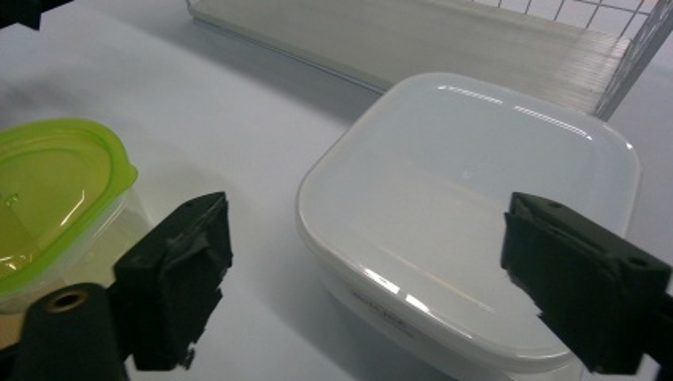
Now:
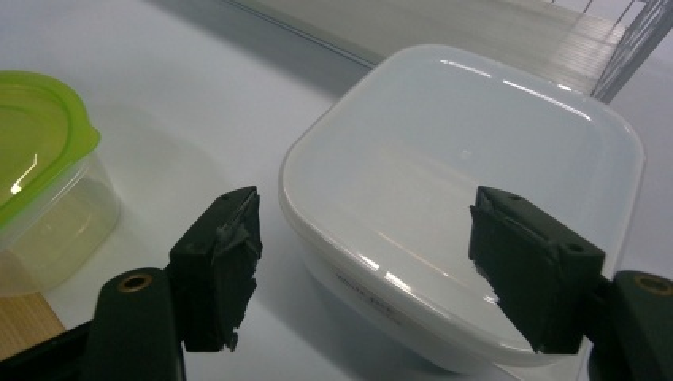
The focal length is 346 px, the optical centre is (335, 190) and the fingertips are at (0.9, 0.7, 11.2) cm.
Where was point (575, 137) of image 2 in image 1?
[574, 154]
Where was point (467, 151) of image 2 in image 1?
[469, 172]
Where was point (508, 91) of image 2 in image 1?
[511, 113]
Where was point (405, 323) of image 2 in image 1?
[427, 341]
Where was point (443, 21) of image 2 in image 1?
[448, 46]
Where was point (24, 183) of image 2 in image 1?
[74, 217]
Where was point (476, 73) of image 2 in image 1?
[480, 97]
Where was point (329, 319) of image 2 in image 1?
[348, 335]
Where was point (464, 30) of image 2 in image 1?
[469, 54]
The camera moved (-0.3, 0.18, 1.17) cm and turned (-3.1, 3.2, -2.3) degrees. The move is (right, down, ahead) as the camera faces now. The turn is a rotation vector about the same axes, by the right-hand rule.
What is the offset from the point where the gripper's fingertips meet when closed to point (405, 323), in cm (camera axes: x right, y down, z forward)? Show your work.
Same point in image 1: (427, 341)
Lens distortion: small
With the camera's turn undone = (427, 341) rotated by (3.1, -3.2, 2.3) degrees = (399, 321)
Disparity in x = 399 − 405 = -6 px, too small to triangulate
Estimated depth ≈ 13.9 cm
Right of the camera = (x − centre x) × depth ÷ focal length = (405 − 335) × 13.9 ÷ 346 = 2.8 cm
Down from the camera = (y − centre y) × depth ÷ focal length = (323 − 190) × 13.9 ÷ 346 = 5.3 cm
From the fingertips = (right, down, depth) − fingertips = (2.8, 5.3, 13.9) − (0.9, 0.7, 11.2) = (1.9, 4.6, 2.7) cm
Between the fingers? no
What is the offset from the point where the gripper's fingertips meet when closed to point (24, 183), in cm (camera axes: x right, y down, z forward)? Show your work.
Same point in image 1: (74, 217)
Lens distortion: small
With the camera's turn undone = (74, 217) rotated by (3.1, -3.2, 2.3) degrees = (42, 188)
Disparity in x = 42 − 24 = 18 px
Pixels from centre = 42 − 335 = -293 px
Depth = (focal length × move right − pixels from centre × move ahead) ÷ disparity = (346 × (-0.3) − (-293) × 1.17) ÷ 18 = (-103.8 − (-342.81)) ÷ 18 = 239.01 ÷ 18 = 13.3 cm
Right of the camera = (x − centre x) × depth ÷ focal length = (24 − 335) × 13.3 ÷ 346 = -12.0 cm
Down from the camera = (y − centre y) × depth ÷ focal length = (183 − 190) × 13.3 ÷ 346 = -0.3 cm
From the fingertips = (right, down, depth) − fingertips = (-12.0, -0.3, 13.3) − (0.9, 0.7, 11.2) = (-12.9, -1.0, 2.1) cm
Between the fingers? no
